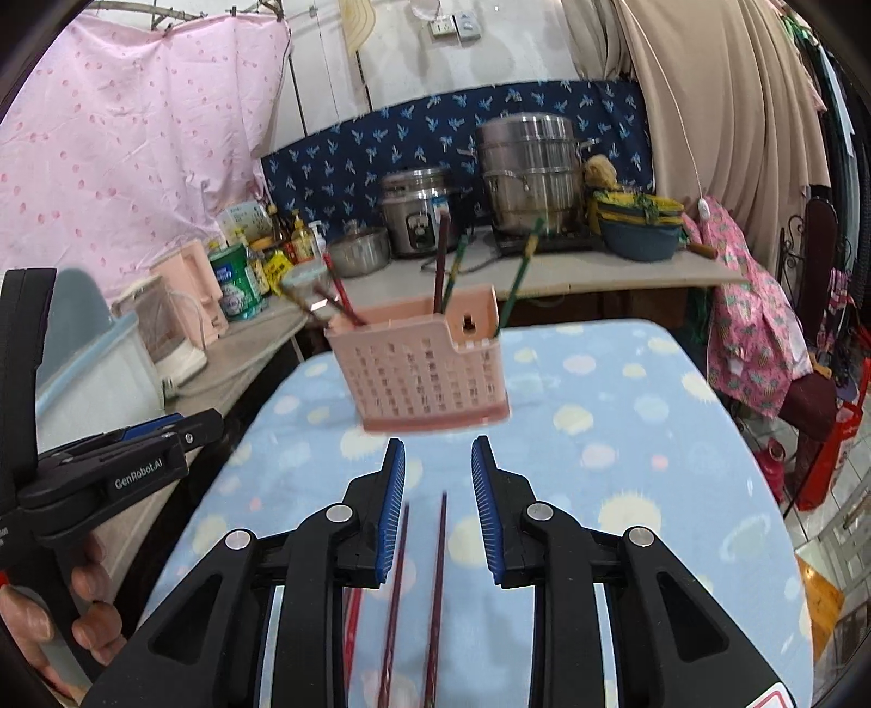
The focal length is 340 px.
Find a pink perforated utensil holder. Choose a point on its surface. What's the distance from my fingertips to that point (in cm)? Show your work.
Where the fingertips would meet: pixel (440, 459), depth ≈ 12.9 cm
Pink perforated utensil holder: pixel (418, 370), depth ≈ 35.8 cm
Ahead = object depth − fingertip depth = 35.8 − 12.9 = 22.9 cm
Right of the fingertips ≈ -2.1 cm
Down from the fingertips ≈ -3.2 cm
Total distance = √(ahead² + right² + down²) = √(22.9² + (-2.1)² + (-3.2)²) = 23.2 cm
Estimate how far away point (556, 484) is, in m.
0.297
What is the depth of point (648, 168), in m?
0.807
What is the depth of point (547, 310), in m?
0.750
